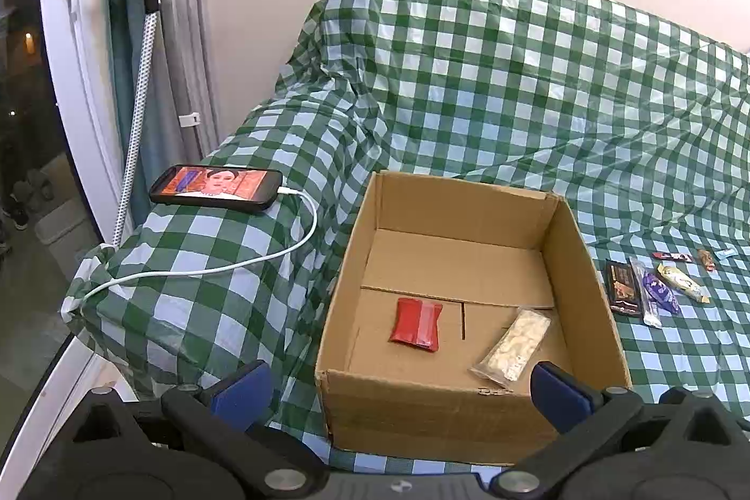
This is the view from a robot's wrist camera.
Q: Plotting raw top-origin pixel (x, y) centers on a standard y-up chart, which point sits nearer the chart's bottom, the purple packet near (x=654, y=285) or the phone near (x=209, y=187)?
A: the phone
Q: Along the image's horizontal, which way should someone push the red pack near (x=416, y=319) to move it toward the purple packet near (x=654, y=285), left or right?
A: right
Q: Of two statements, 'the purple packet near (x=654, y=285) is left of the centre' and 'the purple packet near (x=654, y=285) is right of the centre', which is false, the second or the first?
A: the first
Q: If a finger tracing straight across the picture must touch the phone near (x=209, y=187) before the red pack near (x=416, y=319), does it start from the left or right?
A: left
